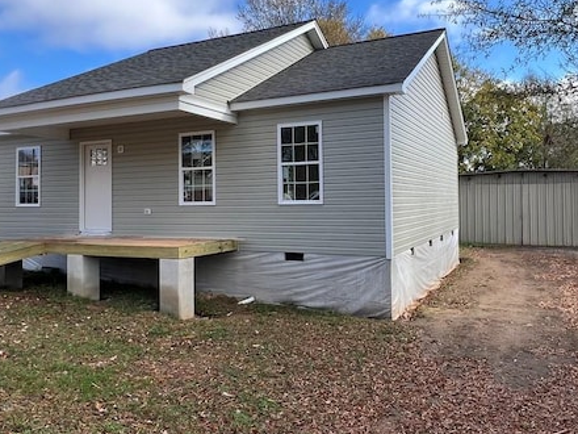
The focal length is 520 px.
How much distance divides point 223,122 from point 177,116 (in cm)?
85

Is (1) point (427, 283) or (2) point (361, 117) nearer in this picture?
(2) point (361, 117)

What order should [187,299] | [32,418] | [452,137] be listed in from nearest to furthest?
[32,418]
[187,299]
[452,137]

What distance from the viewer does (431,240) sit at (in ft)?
36.6

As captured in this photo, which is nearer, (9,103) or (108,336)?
(108,336)

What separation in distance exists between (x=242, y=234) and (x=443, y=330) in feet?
12.1

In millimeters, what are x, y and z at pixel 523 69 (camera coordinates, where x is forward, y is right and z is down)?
(6280, 2875, -1814)

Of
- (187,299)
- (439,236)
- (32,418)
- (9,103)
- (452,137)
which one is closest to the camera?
(32,418)

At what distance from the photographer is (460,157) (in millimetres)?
25124

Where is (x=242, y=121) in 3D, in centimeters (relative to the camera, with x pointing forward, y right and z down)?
(909, -82, -168)

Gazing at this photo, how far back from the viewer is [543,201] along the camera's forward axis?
16653 millimetres

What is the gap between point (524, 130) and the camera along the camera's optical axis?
77.9 ft

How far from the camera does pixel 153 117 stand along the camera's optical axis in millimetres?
9186

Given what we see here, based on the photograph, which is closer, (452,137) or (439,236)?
(439,236)

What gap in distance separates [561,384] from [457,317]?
294 centimetres

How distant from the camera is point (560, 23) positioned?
5.48 metres

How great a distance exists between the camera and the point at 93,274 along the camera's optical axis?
29.7 ft

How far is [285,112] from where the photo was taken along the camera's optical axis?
8.71 meters

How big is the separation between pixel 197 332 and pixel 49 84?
7.11m

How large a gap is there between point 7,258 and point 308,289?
508 cm

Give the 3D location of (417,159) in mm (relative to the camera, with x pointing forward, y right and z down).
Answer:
(10006, 2473, -1111)

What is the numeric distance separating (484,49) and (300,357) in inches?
167

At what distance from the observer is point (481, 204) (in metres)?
17.9
